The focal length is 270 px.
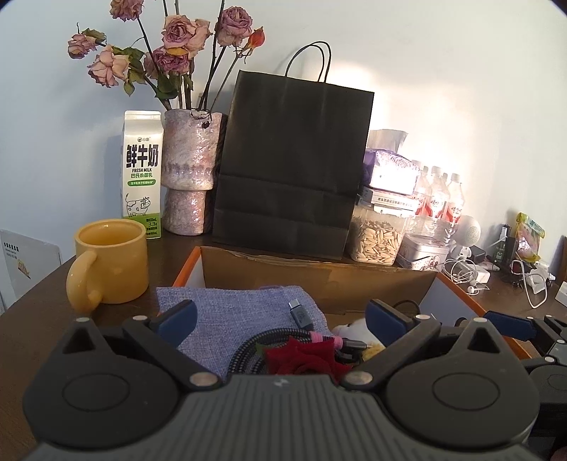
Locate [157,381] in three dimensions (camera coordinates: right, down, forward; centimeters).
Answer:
(-3.1, 3.6, 5.3)

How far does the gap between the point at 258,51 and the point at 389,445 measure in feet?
2.039

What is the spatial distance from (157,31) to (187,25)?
28.9cm

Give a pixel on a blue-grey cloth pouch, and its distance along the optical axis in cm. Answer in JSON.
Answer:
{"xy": [234, 312], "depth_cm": 19.7}

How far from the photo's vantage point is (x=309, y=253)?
0.502m

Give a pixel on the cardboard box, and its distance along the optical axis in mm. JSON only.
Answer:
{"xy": [319, 280], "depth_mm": 312}

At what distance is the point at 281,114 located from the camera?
432mm

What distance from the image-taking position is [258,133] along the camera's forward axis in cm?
44.0

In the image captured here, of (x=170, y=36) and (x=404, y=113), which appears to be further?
(x=404, y=113)

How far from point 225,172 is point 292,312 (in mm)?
321

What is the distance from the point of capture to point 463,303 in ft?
0.872

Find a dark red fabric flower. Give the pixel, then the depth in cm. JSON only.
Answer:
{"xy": [301, 358], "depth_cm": 14.9}

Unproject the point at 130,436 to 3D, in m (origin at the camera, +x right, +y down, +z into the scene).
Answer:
(-0.030, 0.039, 0.034)

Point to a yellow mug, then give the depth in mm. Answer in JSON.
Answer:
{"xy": [110, 262], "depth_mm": 242}

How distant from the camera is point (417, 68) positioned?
47.7 centimetres

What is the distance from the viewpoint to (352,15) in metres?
0.434

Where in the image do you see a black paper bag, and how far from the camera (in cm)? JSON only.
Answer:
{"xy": [294, 160], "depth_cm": 45.4}

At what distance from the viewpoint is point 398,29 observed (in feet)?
1.452

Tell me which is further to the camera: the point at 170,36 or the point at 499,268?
the point at 499,268

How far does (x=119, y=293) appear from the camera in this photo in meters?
0.261

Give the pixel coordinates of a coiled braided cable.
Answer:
[251,349]

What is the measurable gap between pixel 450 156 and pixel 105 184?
884 mm

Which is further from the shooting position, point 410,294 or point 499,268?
point 499,268
